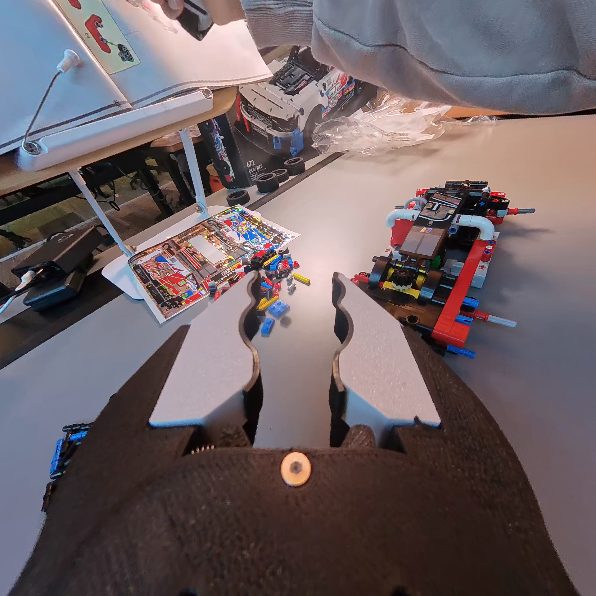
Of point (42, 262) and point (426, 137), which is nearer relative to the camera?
point (42, 262)

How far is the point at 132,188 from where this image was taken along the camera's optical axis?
11.413 feet

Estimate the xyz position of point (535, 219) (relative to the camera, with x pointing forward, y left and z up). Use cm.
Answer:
(26.4, -25.0, 8.3)

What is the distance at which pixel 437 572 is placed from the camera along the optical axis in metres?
0.038

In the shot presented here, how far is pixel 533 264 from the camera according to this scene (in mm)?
221

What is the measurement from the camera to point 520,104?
16.9 centimetres

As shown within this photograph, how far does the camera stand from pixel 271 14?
213 mm

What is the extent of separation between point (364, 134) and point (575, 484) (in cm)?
50.9

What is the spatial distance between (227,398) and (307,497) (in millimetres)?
31

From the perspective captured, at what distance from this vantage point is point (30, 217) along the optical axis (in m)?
3.274

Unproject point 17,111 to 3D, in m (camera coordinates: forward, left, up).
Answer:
(0.206, 0.231, 0.153)

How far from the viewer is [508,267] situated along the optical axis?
22.4 centimetres

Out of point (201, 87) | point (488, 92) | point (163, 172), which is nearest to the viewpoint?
point (488, 92)

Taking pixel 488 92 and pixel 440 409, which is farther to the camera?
pixel 488 92

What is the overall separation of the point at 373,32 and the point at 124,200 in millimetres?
4022

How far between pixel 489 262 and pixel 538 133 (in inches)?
14.55

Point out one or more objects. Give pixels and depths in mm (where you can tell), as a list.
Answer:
- grey sleeve [451,48]: 179 mm
- shiny sticker sheet [200,258]: 345 mm
- instruction booklet [161,55]: 272 mm
- clear plastic bag [380,129]
- white stand [113,125]: 242 mm
- grey table [322,200]: 411 mm

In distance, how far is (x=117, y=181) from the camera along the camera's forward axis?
3713 millimetres
